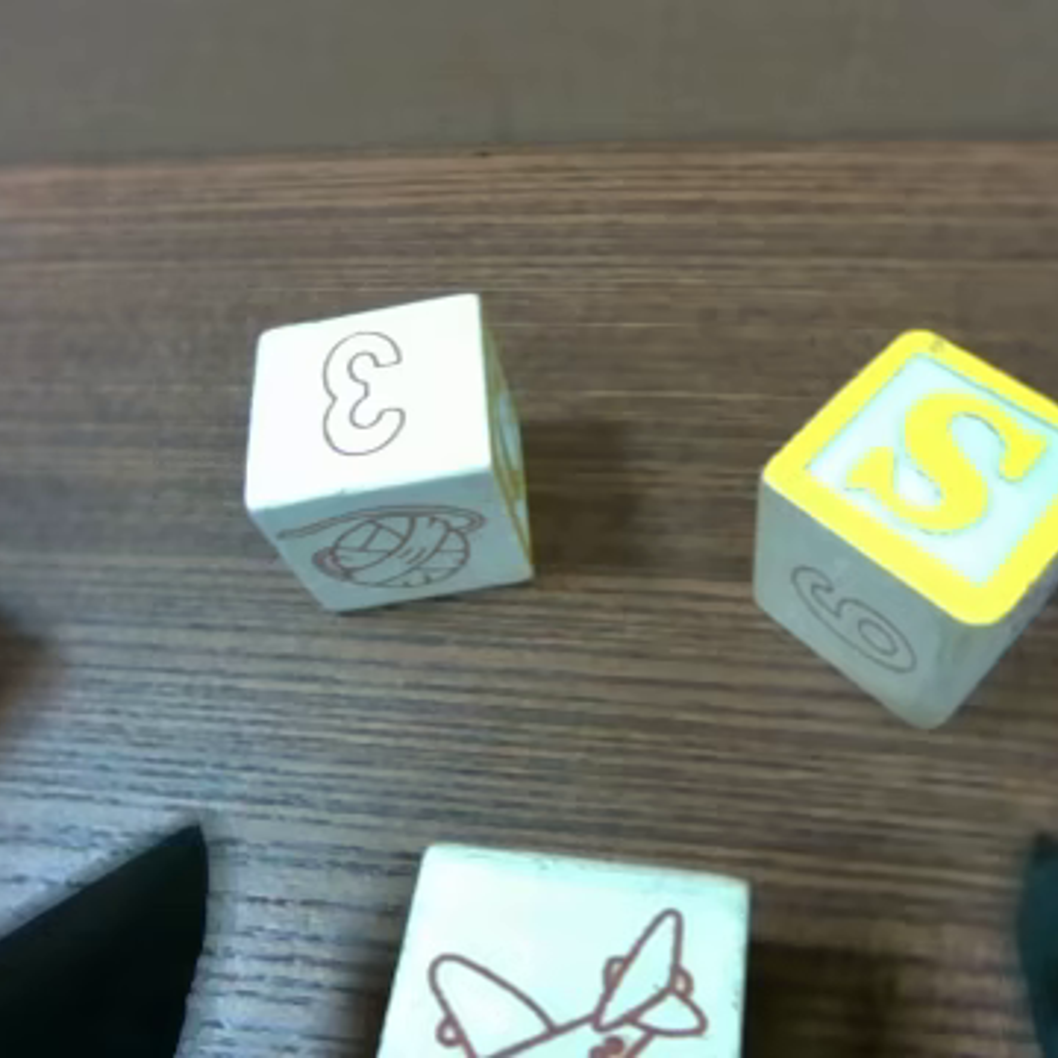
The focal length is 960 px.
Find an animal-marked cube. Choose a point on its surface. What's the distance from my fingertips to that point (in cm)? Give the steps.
Where the fingertips would meet: at (611, 877), depth ≈ 9.5 cm
Animal-marked cube: at (938, 483), depth ≈ 10.4 cm
Forward = object depth - fingertip depth = 10.4 - 9.5 = 0.9 cm
Right of the fingertips ≈ 3.6 cm
Down from the fingertips ≈ -4.0 cm
Total distance = √(forward² + right² + down²) = √(0.9² + 3.6² + (-4.0)²) = 5.5 cm
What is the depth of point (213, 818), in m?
0.12
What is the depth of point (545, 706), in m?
0.13
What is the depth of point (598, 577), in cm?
13.7
